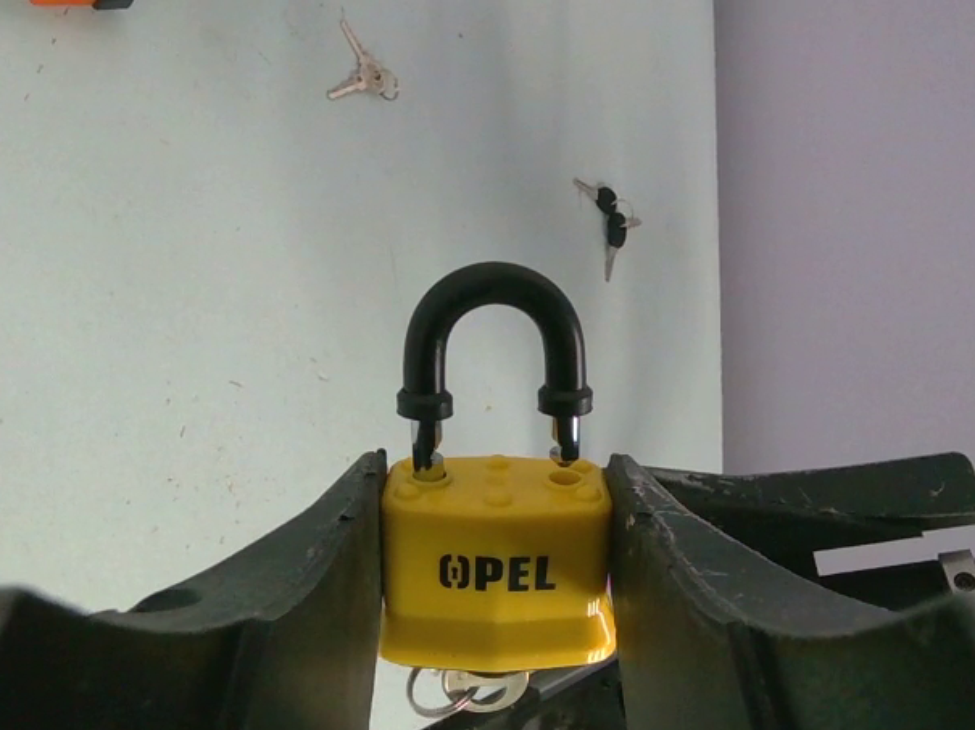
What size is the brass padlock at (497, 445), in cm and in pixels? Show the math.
Physical size ≈ 7.6 cm
Opposite edges: (497, 263), (497, 672)
Size in the image = 672 − 263 = 409 px
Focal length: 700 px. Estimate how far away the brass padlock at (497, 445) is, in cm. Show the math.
Depth = focal length × physical size ÷ size in the image = 700 × 7.6 ÷ 409 = 13.0 cm
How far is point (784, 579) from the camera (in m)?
0.083
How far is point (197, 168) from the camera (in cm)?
35.8
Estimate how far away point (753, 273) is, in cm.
79.8
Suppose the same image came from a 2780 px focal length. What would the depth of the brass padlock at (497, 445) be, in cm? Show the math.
Depth = focal length × physical size ÷ size in the image = 2780 × 7.6 ÷ 409 = 51.7 cm
